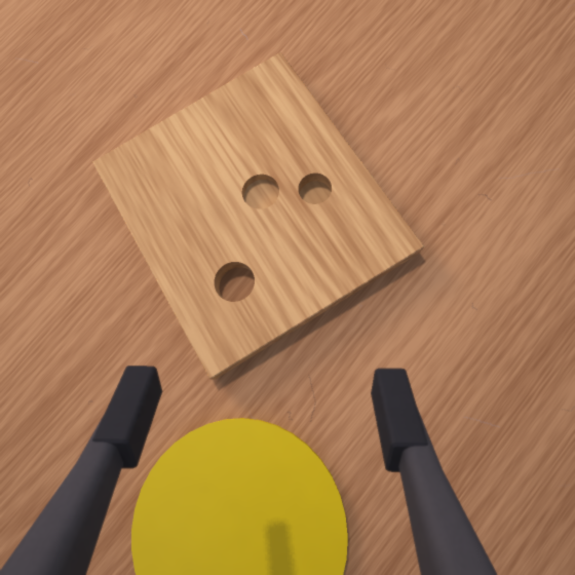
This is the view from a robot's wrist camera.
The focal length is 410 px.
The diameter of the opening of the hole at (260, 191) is 2 cm.
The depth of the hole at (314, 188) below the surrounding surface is 1 cm.
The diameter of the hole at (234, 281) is 2 cm.
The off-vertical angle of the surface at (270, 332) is 89 degrees.
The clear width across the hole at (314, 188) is 2 cm.
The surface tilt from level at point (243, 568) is 0 degrees.
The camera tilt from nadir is 13 degrees.
